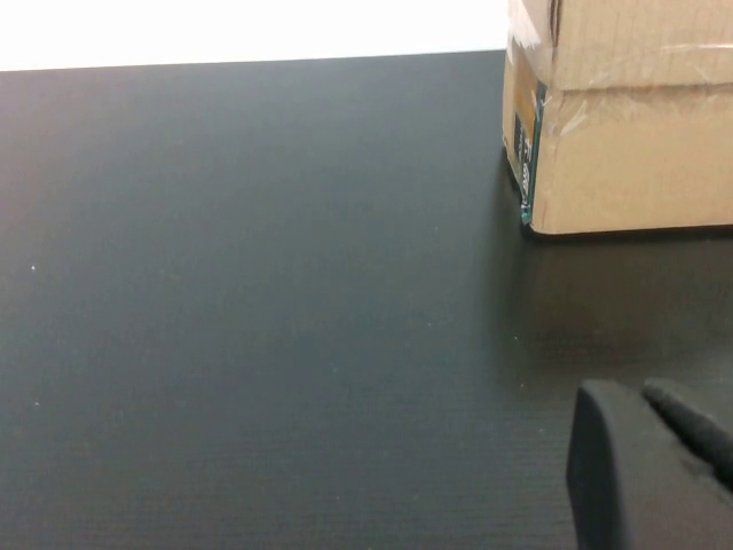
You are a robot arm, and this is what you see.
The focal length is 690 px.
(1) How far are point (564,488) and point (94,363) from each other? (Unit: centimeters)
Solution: Best guess: 19.5 cm.
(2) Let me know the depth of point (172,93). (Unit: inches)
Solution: The depth is 19.5 in.
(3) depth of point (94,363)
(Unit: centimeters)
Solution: That's 29.7 cm.
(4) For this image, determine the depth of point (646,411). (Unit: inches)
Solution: About 3.8 in from the camera.
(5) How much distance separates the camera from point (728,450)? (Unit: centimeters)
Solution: Maybe 8.6 cm.
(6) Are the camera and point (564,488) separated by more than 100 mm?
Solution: Yep.
